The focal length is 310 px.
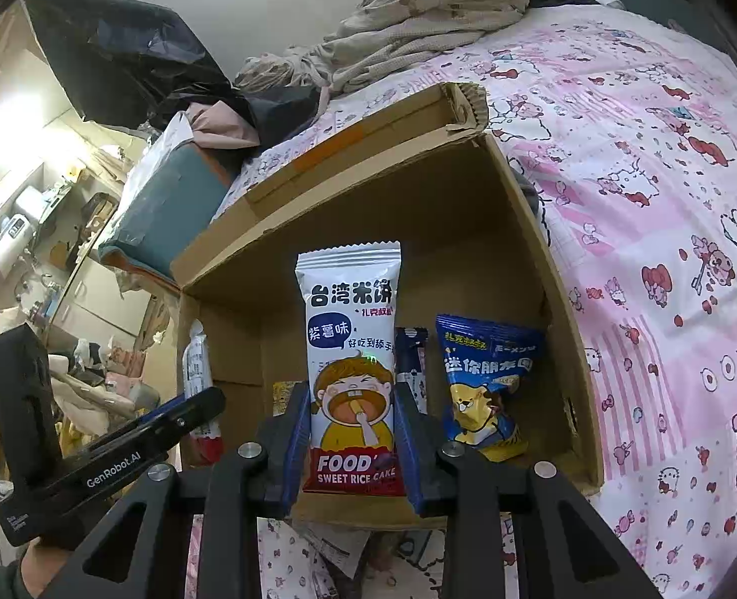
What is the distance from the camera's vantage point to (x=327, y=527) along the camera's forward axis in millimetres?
187

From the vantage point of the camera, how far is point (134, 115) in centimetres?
82.5

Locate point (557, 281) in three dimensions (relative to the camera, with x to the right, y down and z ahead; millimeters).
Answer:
(78, -8, 111)

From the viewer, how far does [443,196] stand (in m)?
0.189

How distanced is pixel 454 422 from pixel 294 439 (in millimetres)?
126

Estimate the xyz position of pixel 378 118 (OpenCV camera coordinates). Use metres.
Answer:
(0.013, -0.199, 0.299)

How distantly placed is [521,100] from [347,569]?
55.2 cm

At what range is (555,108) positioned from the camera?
0.287 m

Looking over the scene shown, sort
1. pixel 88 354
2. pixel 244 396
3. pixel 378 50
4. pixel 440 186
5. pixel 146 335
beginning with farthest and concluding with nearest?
pixel 146 335 → pixel 88 354 → pixel 378 50 → pixel 244 396 → pixel 440 186

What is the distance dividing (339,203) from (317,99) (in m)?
0.825

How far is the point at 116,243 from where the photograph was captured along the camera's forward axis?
0.435 m

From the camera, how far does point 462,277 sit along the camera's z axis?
0.233 meters

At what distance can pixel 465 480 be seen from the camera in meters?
0.063

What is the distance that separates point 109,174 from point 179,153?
2.540m

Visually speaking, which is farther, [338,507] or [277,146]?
[277,146]

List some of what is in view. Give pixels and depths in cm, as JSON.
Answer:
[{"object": "blue snack bag", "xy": [487, 381], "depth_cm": 16.6}, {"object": "teal box", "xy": [162, 215], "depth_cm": 54.7}]

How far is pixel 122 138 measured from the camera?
215.3 centimetres

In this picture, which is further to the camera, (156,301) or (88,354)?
(156,301)
